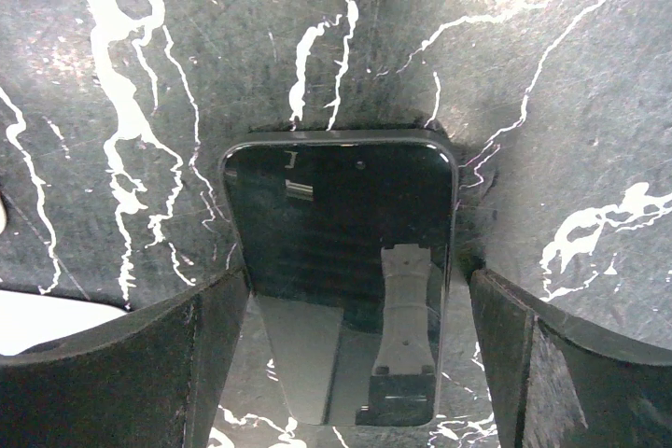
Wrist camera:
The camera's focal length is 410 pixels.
the black phone @ (341, 196) - width: 3 inches
the black phone @ (341, 196) depth (from camera): 5 inches
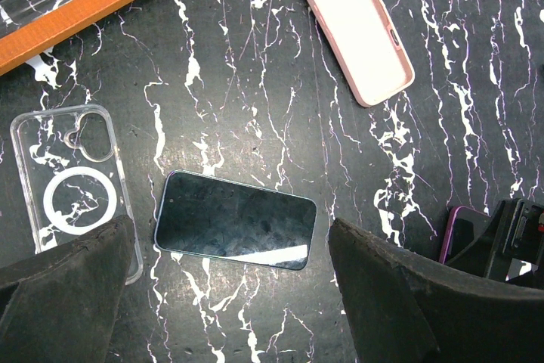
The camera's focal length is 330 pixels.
the phone @ (227, 219) - width: 3 inches
the case @ (73, 181) depth (from camera): 11 inches
